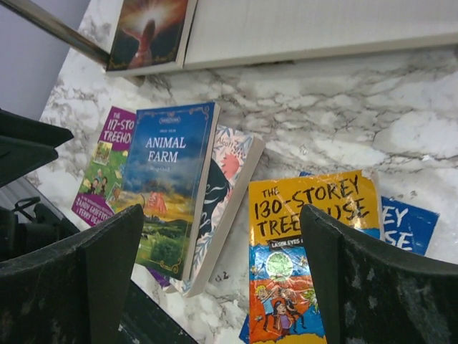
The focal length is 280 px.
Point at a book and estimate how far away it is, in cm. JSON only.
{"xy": [99, 189], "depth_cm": 46.1}
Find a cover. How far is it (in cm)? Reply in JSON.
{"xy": [161, 180], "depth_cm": 35.9}
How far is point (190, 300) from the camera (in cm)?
37.0
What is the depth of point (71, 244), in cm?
9.3
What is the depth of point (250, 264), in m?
0.29
